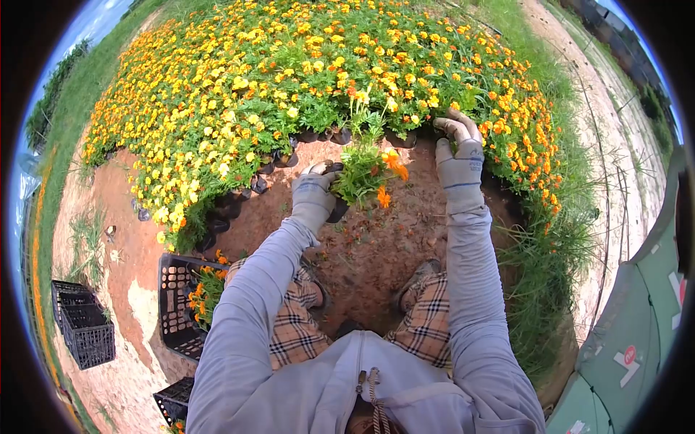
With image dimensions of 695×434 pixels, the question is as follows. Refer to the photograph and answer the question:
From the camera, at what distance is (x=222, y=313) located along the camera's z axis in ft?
0.861

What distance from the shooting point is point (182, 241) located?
0.638m

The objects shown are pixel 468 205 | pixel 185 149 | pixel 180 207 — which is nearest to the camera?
pixel 468 205

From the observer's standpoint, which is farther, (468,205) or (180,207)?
(180,207)

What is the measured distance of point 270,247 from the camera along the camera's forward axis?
34.3 centimetres

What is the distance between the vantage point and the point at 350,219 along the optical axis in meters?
0.856

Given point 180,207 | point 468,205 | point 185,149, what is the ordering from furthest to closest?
point 185,149, point 180,207, point 468,205

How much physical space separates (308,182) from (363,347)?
29.9 cm

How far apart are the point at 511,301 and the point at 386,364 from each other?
0.892 meters

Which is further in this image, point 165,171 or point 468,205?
point 165,171

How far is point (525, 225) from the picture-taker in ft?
2.561

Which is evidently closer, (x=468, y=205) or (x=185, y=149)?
(x=468, y=205)

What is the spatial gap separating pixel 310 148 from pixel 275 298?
2.384ft

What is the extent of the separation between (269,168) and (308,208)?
59.4 centimetres

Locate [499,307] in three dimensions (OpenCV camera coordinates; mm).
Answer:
(235, 133, 278)

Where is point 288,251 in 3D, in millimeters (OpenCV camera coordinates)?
(-102, 47, 354)

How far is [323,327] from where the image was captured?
0.802 metres

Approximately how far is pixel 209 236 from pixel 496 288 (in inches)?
38.41

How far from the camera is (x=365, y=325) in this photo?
785mm

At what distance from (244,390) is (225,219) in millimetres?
819

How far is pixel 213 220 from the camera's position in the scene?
811 millimetres

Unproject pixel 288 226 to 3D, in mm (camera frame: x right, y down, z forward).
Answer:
(-108, 5, 370)

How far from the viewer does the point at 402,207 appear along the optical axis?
0.866 metres
